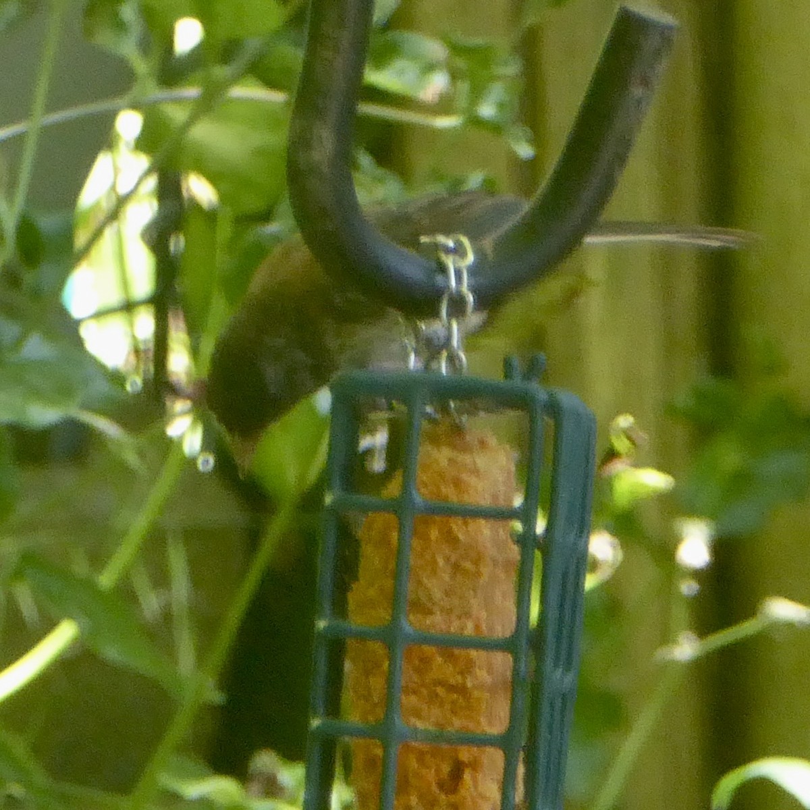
the bird distance from viewpoint - 53.9 cm
the bird len - 15.5 cm
